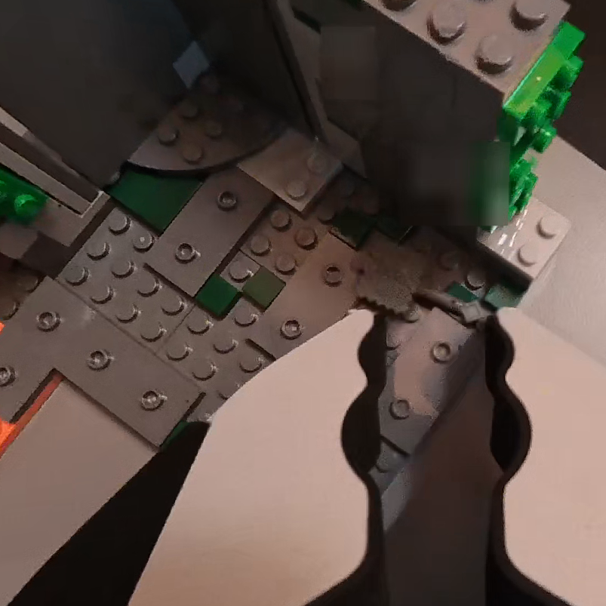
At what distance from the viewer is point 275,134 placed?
0.529 feet

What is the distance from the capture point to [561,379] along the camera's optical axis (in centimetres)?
9.6

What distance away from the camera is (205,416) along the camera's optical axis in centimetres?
14.8

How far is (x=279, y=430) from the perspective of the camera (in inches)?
3.70

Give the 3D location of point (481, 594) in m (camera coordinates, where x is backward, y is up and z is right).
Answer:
(-0.130, -0.069, 0.042)

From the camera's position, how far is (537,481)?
0.076 metres

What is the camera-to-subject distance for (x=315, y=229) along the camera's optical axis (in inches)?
6.17

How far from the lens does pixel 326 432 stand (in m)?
0.091

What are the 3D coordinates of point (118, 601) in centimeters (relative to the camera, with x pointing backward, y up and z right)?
(-7.1, -3.4, -1.9)

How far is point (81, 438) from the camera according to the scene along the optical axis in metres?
0.161

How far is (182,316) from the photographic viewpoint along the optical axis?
159mm
